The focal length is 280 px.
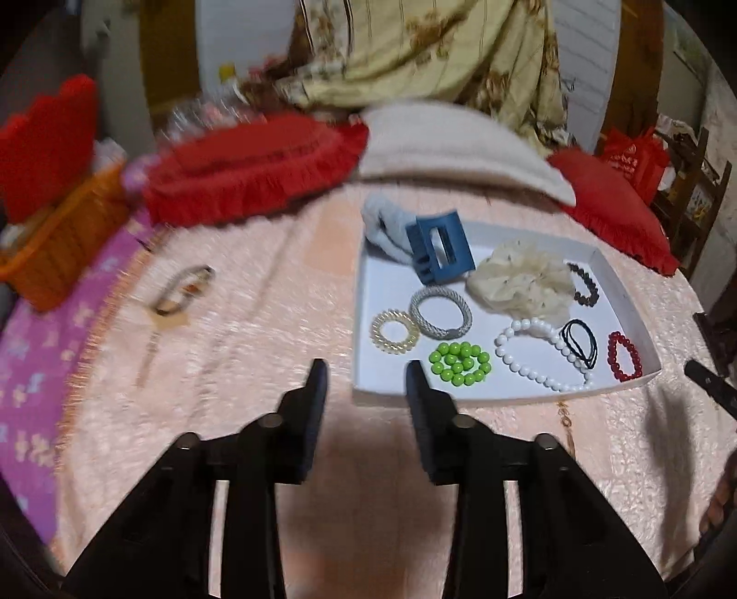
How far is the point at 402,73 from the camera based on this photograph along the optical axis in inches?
26.43

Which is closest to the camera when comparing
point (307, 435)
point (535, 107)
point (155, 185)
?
point (307, 435)

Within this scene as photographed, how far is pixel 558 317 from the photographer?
0.240m

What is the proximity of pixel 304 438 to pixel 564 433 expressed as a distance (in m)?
0.221

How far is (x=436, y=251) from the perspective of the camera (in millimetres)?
265

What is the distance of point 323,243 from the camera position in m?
0.303

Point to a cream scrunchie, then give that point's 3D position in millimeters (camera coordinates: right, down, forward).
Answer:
(523, 282), at (152, -18, 240)

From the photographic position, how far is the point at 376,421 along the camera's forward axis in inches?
7.43

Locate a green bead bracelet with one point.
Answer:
(459, 363)

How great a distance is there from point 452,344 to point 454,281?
0.283 ft

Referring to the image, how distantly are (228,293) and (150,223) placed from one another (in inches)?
9.87

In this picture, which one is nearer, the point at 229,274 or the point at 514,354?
the point at 514,354

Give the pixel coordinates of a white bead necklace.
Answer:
(539, 355)

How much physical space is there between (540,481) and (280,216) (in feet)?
1.223

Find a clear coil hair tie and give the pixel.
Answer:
[394, 332]

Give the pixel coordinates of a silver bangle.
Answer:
(441, 312)

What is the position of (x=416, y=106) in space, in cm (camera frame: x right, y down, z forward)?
(9.6, -35.8, 42.6)

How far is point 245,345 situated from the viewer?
224 millimetres

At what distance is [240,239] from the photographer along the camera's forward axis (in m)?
0.321

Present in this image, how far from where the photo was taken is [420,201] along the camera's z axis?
0.389 meters

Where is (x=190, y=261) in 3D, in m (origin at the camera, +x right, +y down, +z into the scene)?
(-0.210, -0.048, 0.294)

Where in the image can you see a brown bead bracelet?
(584, 284)
